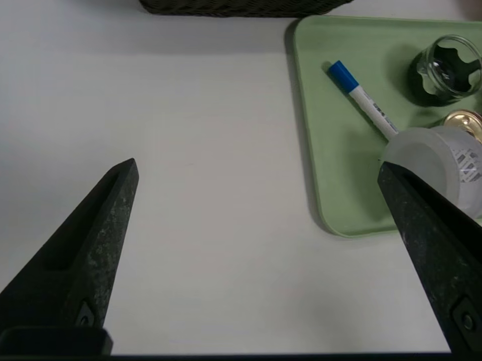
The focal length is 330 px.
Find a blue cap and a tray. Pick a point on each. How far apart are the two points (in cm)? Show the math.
Blue cap: at (339, 71), depth ≈ 37.5 cm
Tray: at (377, 44), depth ≈ 41.2 cm
Gap across the image ≈ 7.8 cm
Depth gap = 41.2 - 37.5 = 3.7 cm
Total distance = √(gap across the image² + depth gap²) = √(7.8² + 3.7²) = 8.6 cm
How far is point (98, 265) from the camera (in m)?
0.09
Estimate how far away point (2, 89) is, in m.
0.32
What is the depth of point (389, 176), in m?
0.12
